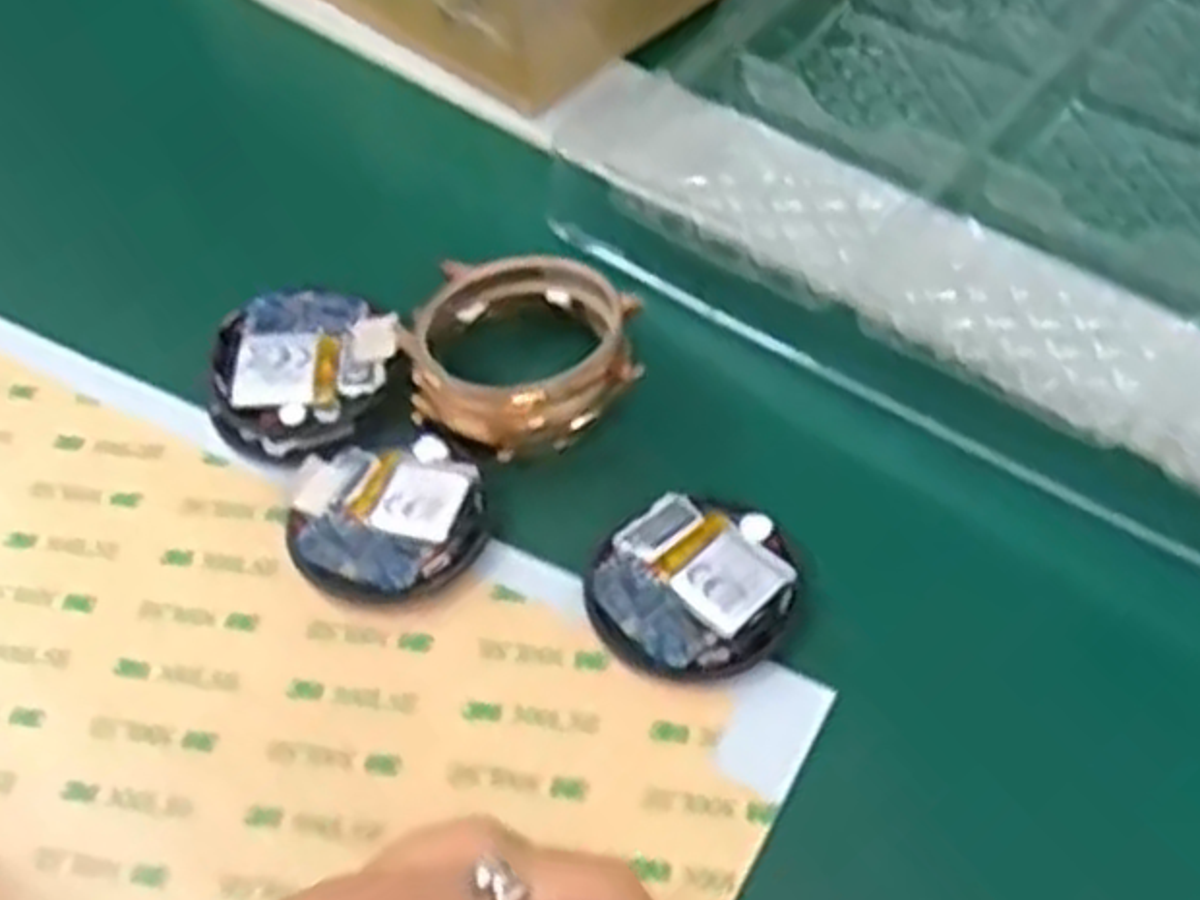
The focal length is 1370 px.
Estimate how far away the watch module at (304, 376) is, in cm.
30.9
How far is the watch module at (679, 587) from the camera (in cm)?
27.2
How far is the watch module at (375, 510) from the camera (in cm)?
28.8
